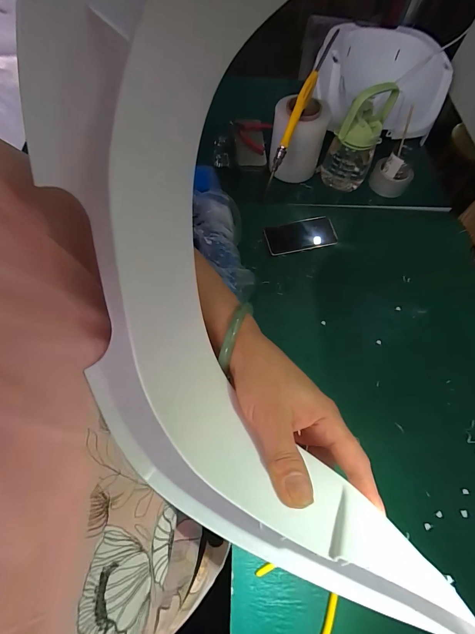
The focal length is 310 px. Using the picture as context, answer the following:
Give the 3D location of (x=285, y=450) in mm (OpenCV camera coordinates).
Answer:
(32, 90, 207)

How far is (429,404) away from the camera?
21.81 inches

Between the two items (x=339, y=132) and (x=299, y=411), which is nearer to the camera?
(x=299, y=411)

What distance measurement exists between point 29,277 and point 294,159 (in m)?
0.706

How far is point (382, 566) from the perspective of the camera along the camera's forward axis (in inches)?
6.35

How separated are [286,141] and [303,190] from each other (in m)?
0.144

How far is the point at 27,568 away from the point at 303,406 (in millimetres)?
178

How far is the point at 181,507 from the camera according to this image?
8.44 inches

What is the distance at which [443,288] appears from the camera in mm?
629

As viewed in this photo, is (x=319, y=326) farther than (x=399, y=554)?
Yes

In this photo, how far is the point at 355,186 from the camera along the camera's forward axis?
0.770 m

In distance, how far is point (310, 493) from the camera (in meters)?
0.189

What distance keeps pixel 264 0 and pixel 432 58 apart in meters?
0.817

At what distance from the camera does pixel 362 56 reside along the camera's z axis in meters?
0.733

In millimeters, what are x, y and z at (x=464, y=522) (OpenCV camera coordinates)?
(347, 315, 468)

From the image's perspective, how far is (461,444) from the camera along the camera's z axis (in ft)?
1.695

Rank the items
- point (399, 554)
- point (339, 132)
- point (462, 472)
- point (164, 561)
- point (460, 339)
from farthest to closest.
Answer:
point (339, 132) > point (460, 339) > point (462, 472) > point (164, 561) > point (399, 554)

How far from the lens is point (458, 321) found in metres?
0.602

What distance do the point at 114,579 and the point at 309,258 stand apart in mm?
621

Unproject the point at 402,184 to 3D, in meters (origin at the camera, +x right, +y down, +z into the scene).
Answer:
(0.390, -0.313, 0.723)

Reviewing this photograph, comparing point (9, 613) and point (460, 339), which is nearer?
point (9, 613)

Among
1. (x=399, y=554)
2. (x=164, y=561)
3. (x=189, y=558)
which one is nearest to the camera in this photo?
(x=399, y=554)

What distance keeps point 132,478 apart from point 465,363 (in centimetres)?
61.0
